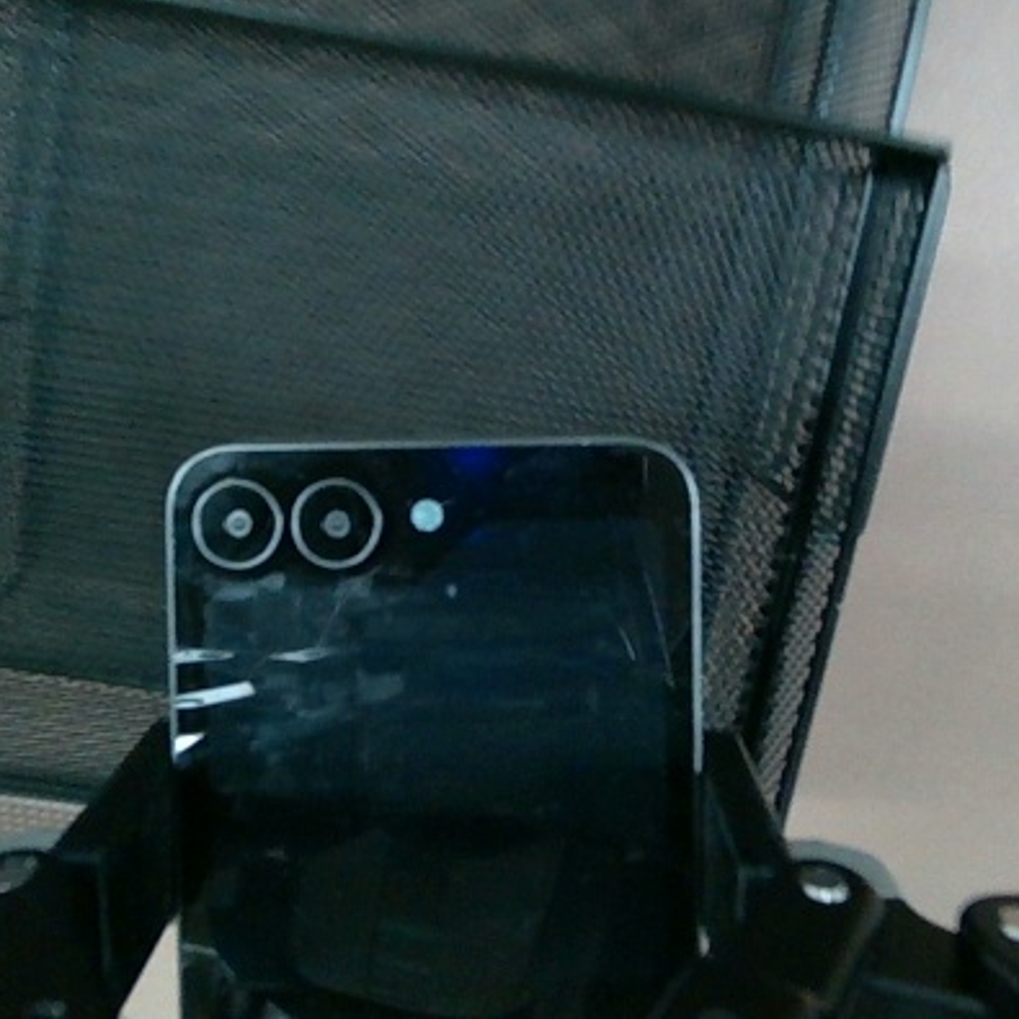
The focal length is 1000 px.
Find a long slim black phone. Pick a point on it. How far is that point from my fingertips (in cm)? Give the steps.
Where the fingertips would meet: at (454, 767), depth ~ 16.4 cm
Long slim black phone: at (437, 643), depth ~ 15.2 cm
Ahead = object depth - fingertip depth = 15.2 - 16.4 = -1.2 cm
Right of the fingertips ~ -0.2 cm
Down from the fingertips ~ -2.3 cm
Straight-line distance = sqrt(ahead**2 + right**2 + down**2) = sqrt((-1.2)**2 + (-0.2)**2 + (-2.3)**2) = 2.6 cm
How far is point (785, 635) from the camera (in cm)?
24.0
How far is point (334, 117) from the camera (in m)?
0.337
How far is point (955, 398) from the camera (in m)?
0.366
